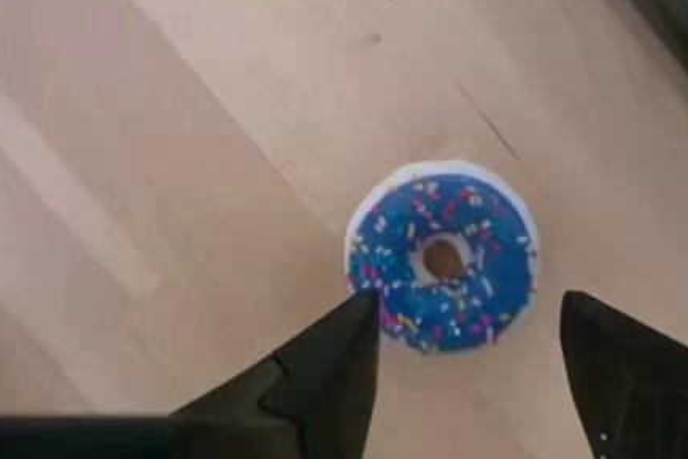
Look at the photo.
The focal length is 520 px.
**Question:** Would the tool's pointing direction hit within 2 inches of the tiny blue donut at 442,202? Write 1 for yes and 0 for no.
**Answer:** 1

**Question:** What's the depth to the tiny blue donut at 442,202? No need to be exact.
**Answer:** 5 inches.

